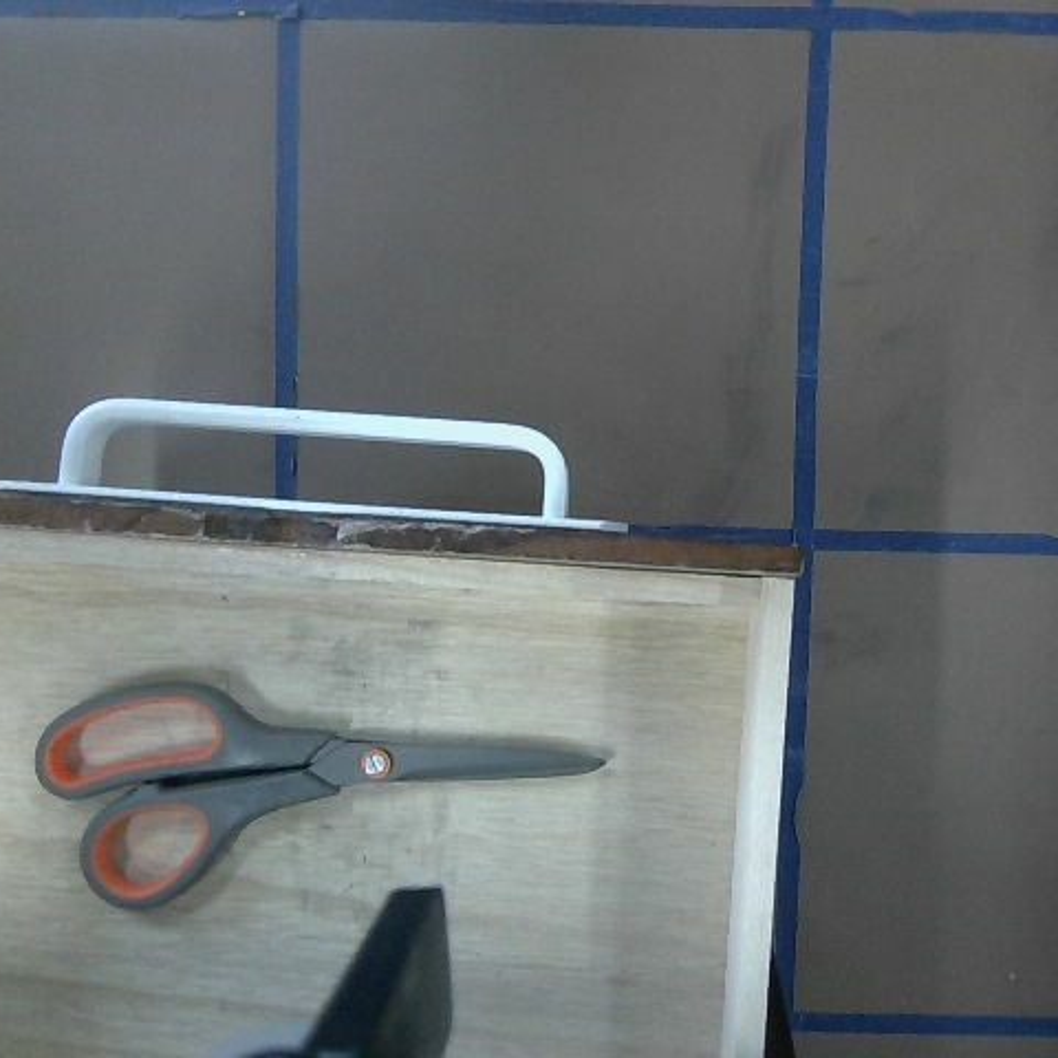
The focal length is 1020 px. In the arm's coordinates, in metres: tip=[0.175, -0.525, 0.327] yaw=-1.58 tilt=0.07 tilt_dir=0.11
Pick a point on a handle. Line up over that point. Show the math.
Handle: pixel (148, 732)
Going straight down, the gripper lands at: (715, 678)
Gap right in the picture ≈ -0.204 m
Gap up in the picture ≈ -0.016 m
Picture right, in the arm's axes = (cos(yaw), sin(yaw)) = (cos(-1.58), sin(-1.58)) = (-0.009, -1.000)
Picture up, in the arm's axes = (-sin(yaw), cos(yaw)) = (1.000, -0.009)
Move = gap right * picture right + gap up * picture up = -0.204 * (-0.009, -1.000) + (-0.016) * (1.000, -0.009) = (-0.014, 0.204) m
New position = tip + move = (0.175, -0.525) + (-0.014, 0.204) = (0.161, -0.321) m
Length of the move = sqrt((-0.014)^2 + 0.204^2) = 0.204 m
Lined up to begin with (within 0.02 m)? 0.204 >= 0.02, so no
